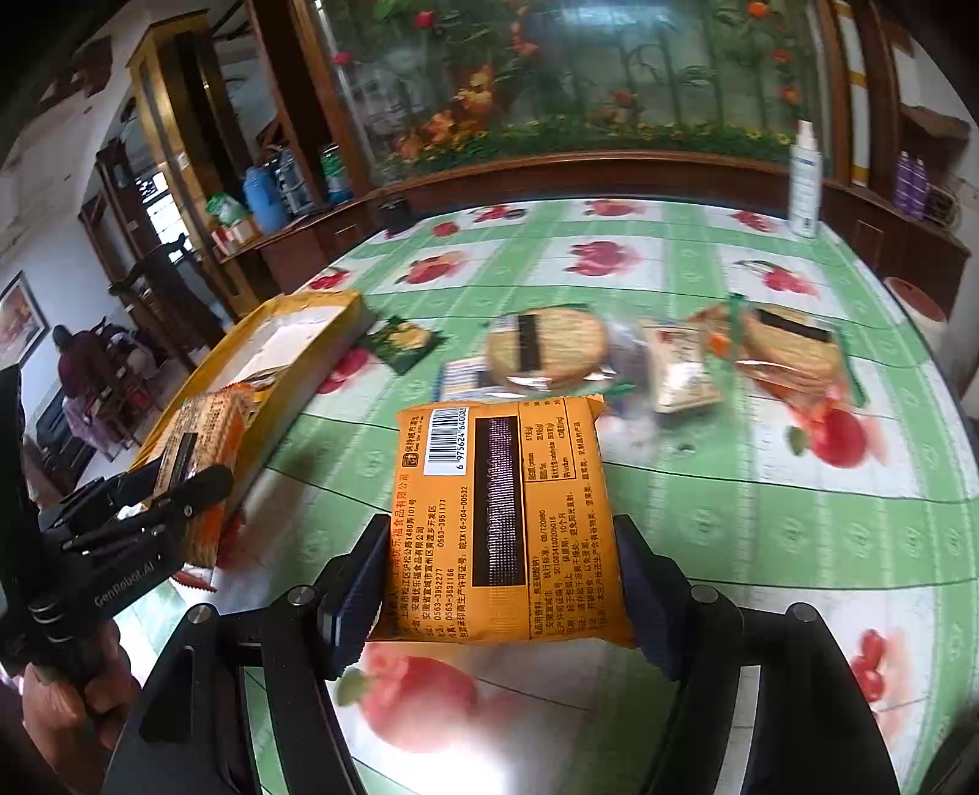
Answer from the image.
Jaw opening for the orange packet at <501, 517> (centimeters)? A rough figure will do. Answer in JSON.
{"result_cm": 7}

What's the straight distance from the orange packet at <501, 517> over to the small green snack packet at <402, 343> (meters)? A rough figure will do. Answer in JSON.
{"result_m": 0.24}

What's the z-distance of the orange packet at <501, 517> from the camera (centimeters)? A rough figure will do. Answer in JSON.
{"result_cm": 11}

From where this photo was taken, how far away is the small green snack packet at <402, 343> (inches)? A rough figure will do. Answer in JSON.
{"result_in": 12}

